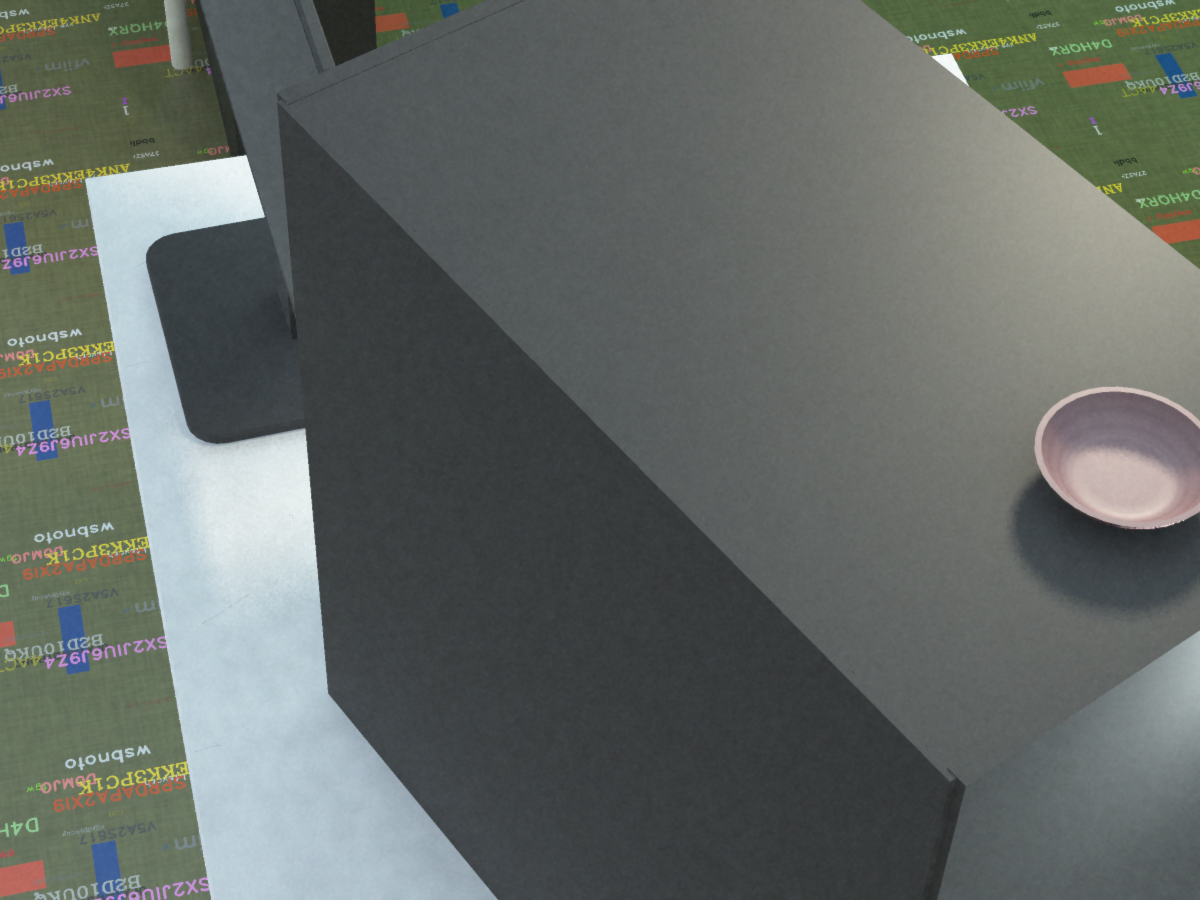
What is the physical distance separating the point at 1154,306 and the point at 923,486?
169 millimetres

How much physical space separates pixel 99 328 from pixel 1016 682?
2139mm

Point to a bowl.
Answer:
[1122, 457]

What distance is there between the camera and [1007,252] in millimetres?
1220

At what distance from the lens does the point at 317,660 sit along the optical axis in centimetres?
168.2

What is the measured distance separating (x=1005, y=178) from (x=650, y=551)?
0.914 feet

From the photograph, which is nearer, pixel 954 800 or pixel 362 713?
pixel 954 800

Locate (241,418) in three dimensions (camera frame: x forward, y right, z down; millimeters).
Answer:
(1811, -261, -23)

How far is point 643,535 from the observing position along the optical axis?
3.767ft

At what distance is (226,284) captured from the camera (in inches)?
74.85

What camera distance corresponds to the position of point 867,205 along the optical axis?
1239 millimetres

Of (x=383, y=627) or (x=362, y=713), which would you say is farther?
(x=362, y=713)

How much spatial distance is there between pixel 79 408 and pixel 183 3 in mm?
636

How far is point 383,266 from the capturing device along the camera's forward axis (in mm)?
1258

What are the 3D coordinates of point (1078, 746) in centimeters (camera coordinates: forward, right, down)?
(106.6, 20.5, 12.7)

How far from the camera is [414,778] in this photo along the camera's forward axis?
5.226ft

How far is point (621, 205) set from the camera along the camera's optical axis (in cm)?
123.3

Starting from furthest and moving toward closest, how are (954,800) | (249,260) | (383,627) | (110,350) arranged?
(110,350), (249,260), (383,627), (954,800)
